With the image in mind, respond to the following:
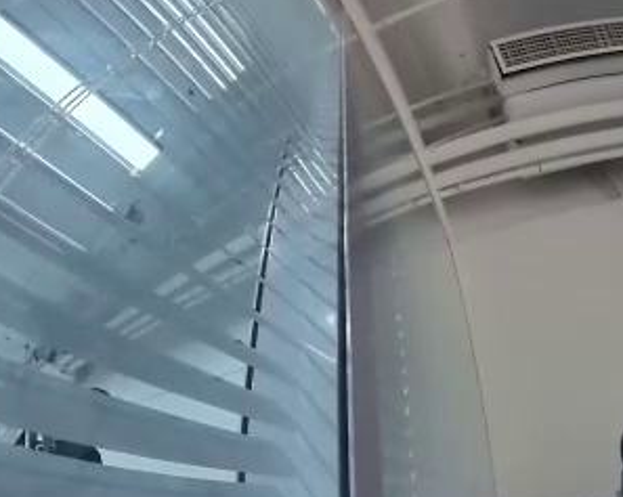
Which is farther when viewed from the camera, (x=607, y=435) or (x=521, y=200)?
(x=521, y=200)

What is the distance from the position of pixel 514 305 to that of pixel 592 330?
39.1 cm

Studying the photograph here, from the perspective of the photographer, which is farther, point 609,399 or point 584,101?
point 584,101

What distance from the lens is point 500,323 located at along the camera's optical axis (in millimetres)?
1329

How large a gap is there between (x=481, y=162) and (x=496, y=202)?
429 millimetres

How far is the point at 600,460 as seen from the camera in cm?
73.1

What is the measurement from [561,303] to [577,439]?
25.92 inches

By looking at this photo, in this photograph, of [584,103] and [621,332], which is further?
[584,103]

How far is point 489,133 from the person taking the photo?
1.47 meters

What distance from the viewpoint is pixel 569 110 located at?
1342 mm

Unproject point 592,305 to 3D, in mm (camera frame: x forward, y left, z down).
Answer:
(1160, -1318, 171)

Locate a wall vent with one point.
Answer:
[573,40]

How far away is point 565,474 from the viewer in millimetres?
766

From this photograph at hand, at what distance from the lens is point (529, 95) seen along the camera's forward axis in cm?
140.9

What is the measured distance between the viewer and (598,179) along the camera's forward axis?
1.60 metres

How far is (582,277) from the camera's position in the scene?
4.178ft

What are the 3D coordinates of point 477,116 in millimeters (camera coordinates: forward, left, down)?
(1833, -963, -859)

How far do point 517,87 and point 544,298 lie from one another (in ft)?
3.52
